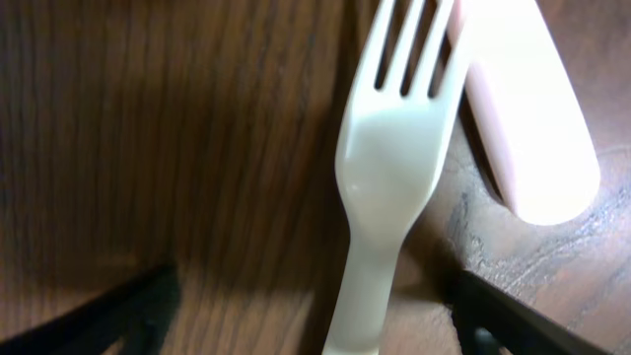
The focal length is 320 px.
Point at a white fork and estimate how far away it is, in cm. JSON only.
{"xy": [395, 133], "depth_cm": 7.7}
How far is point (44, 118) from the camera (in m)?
0.081
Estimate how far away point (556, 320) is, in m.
0.098
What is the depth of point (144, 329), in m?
0.074
